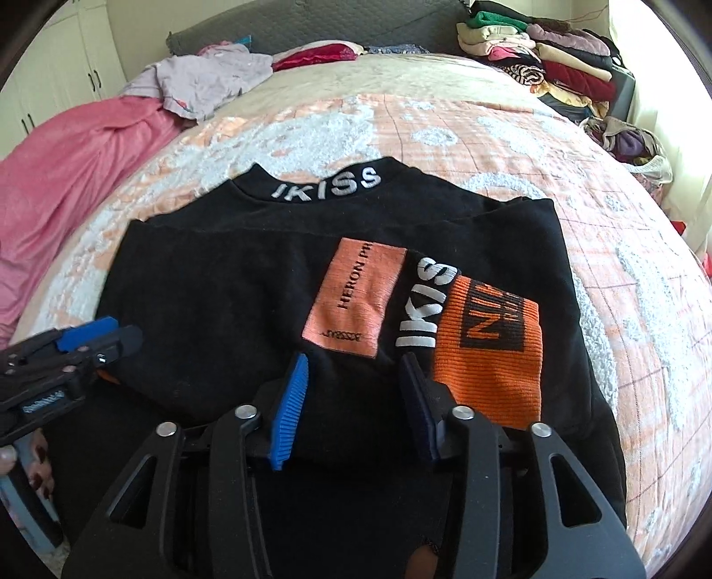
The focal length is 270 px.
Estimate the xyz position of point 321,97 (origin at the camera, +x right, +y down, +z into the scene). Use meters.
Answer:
(-0.070, -0.429, 0.488)

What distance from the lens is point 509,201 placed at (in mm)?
187

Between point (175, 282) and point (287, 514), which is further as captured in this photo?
point (175, 282)

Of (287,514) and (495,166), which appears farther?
(495,166)

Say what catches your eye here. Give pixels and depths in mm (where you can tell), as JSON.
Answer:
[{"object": "black sweatshirt", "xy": [223, 290], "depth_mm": 156}, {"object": "orange cuff", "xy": [490, 356], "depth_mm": 109}, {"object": "pink blanket", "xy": [67, 169]}]

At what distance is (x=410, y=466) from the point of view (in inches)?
3.85

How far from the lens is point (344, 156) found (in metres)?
0.280

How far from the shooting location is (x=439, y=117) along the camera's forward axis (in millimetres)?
351

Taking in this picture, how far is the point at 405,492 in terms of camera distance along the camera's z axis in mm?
91

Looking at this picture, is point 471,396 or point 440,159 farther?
point 440,159

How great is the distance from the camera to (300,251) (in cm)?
16.8

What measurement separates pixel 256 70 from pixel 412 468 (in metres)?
1.505

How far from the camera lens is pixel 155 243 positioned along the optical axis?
0.188 m

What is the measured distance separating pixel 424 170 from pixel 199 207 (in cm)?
22.2

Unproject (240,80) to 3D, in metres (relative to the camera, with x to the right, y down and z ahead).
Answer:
(-0.423, -0.794, 0.730)

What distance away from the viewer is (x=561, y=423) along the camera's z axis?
0.091 m

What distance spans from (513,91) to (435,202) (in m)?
0.704

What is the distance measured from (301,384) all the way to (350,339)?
3.4cm
